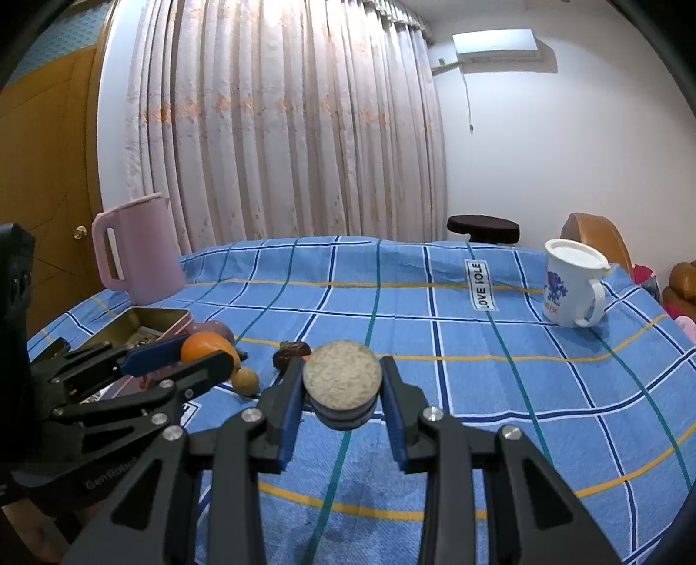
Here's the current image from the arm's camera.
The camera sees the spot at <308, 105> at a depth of 121.0 cm.
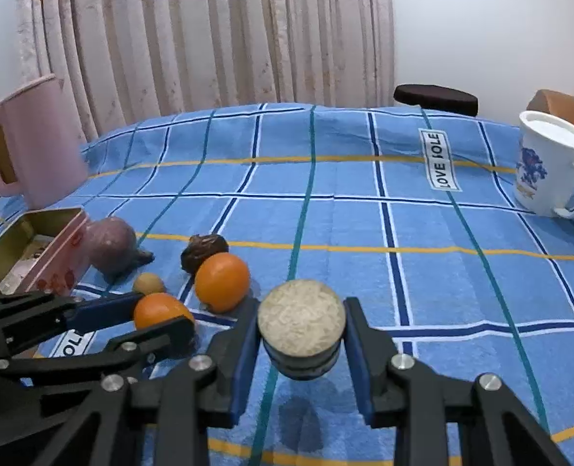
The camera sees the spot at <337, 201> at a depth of 29.1 cm.
